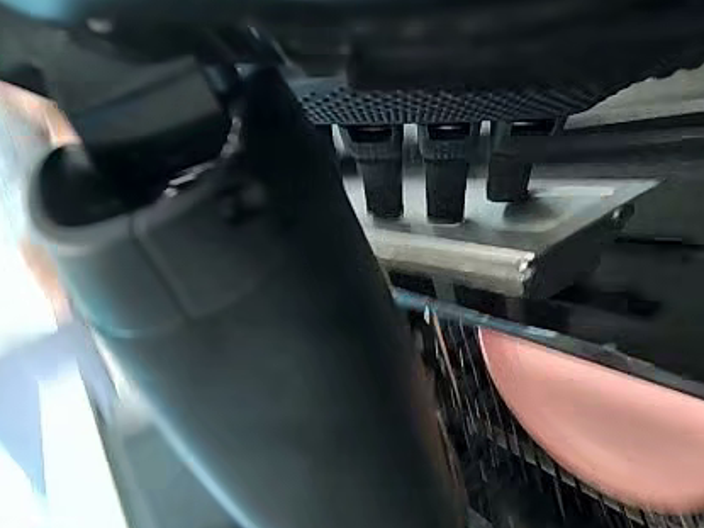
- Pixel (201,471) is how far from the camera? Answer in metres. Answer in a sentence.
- Judging by eye, pixel (201,471) is 0.073 meters from the camera.
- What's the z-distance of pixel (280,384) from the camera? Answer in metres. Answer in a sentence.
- From the lens, pixel (280,384) is about 0.063 meters away.
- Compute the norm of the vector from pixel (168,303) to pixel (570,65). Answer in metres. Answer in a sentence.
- The Euclidean distance from pixel (168,303) to pixel (570,65) measures 0.050 meters.
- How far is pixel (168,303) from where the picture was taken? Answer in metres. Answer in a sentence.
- The camera depth at pixel (168,303) is 0.057 meters.
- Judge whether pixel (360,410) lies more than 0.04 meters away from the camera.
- yes
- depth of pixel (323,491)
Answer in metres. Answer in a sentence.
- Pixel (323,491) lies at roughly 0.071 meters from the camera.
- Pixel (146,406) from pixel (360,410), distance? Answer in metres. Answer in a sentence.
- The distance from pixel (146,406) to pixel (360,410) is 0.026 meters.
